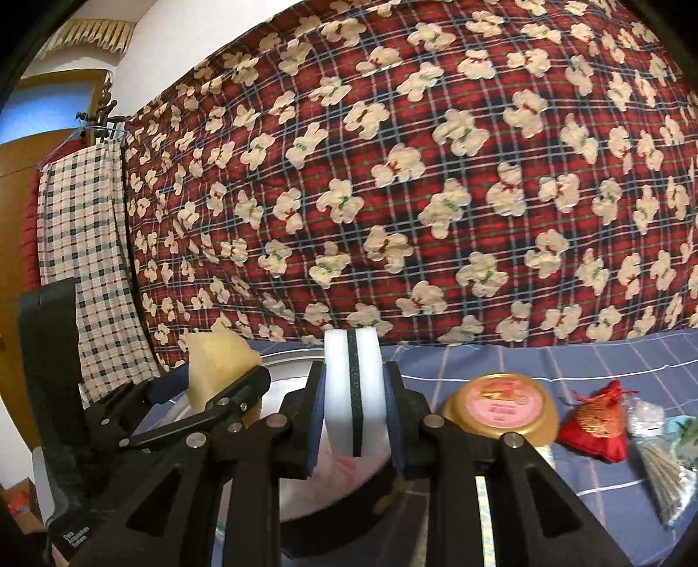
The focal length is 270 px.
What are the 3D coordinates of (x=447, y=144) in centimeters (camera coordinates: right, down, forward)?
(13.1, -21.5, 30.7)

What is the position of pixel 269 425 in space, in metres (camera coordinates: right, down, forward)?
(-0.026, 0.039, 0.074)

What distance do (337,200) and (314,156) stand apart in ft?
0.278

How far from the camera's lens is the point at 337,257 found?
0.431 metres

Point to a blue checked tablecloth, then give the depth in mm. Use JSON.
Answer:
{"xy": [567, 362], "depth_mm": 296}

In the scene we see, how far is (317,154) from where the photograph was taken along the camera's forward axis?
0.374 metres

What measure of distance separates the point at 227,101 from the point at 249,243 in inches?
13.23

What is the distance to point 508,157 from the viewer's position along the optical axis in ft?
0.930

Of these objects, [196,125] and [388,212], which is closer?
[388,212]

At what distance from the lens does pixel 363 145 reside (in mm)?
346

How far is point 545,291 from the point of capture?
334 millimetres

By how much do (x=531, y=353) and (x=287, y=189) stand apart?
0.482m

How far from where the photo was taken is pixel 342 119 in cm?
35.1

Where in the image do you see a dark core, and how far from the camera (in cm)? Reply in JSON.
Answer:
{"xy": [353, 384], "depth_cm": 11.1}

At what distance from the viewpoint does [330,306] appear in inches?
18.55

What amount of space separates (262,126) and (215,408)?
1.620 feet

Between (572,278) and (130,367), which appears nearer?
(572,278)

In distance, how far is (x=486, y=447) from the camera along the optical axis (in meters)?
0.067

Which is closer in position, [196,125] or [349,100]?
[349,100]
